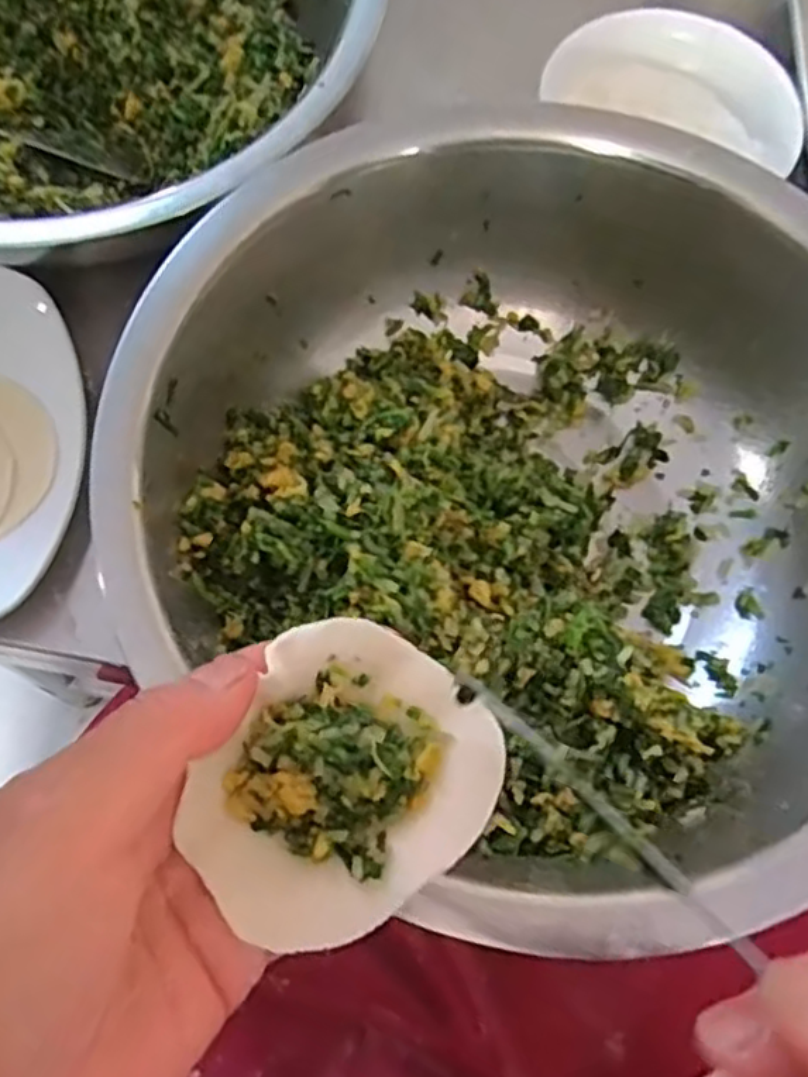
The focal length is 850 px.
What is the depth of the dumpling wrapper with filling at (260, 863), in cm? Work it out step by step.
Endpoints: (216, 906), (450, 673)
Actual span ≈ 8.2 cm
Apparent span = √((450 − 216)² + (906 − 673)²) = 330 px
Distance = focal length × actual span / apparent span = 850 × 8.2 / 330 = 21.1 cm
